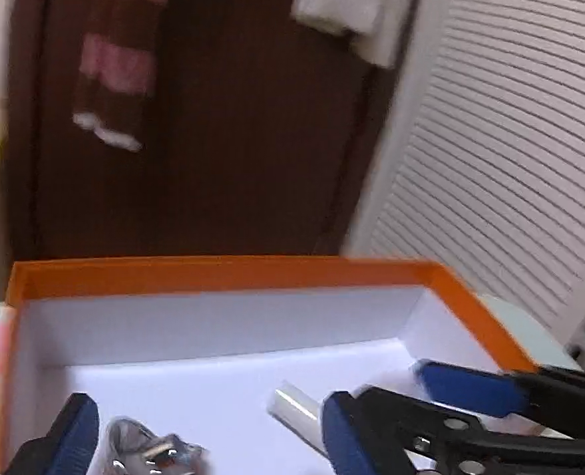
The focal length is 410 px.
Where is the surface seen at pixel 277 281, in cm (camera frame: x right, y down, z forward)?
(-0.7, 2.2, 20.3)

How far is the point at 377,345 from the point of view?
10.27 inches

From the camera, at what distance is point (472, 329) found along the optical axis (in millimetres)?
228

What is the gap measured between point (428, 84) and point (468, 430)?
879mm

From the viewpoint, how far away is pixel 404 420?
126 mm

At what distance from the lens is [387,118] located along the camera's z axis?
0.898m

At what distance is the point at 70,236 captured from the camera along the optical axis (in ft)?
2.428

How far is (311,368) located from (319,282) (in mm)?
54

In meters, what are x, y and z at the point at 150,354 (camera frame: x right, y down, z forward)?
(-0.072, 0.059, 0.193)

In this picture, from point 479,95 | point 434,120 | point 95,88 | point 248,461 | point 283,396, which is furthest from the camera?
point 434,120

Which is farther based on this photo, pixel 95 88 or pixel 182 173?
pixel 182 173

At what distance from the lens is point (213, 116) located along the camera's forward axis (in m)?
0.750

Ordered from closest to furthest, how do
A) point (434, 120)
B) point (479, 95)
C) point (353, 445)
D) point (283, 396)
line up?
point (353, 445) < point (283, 396) < point (479, 95) < point (434, 120)

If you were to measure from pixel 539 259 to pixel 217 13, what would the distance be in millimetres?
691

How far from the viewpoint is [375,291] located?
234 millimetres

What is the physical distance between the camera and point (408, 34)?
796mm

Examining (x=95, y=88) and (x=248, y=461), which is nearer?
(x=248, y=461)

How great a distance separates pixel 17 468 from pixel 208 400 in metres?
0.133

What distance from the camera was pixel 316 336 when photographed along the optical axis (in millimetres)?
234

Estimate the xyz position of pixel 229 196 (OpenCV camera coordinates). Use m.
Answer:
(-0.129, -0.086, 0.846)

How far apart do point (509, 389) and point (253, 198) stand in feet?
2.479

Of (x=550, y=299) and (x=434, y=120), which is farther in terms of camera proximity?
(x=434, y=120)

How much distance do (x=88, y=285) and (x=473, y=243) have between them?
0.732m
